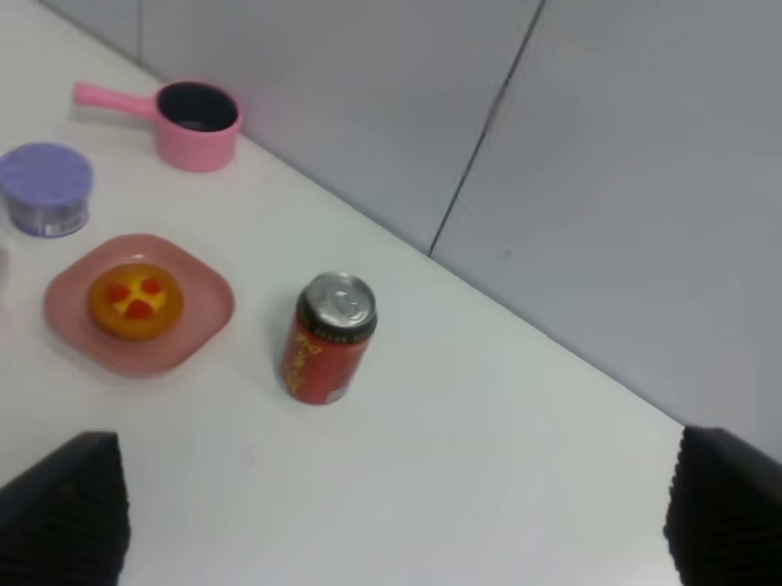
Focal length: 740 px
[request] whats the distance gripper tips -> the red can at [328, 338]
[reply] approximately 44.0 cm
